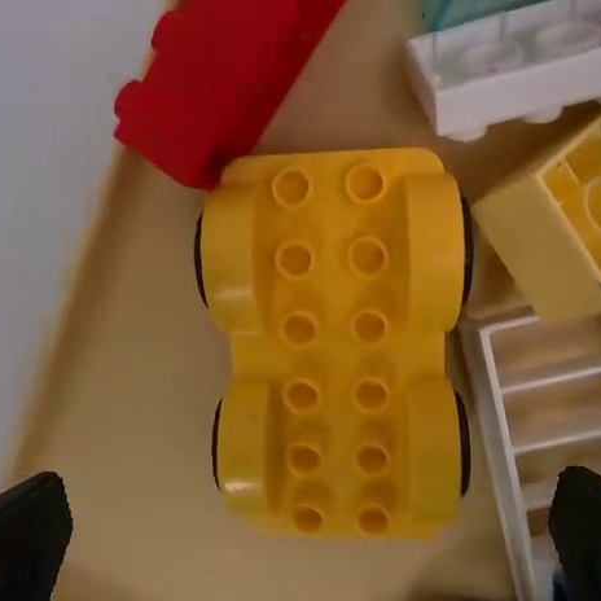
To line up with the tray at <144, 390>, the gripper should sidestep left.
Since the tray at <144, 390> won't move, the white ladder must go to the left in the image to meet it.
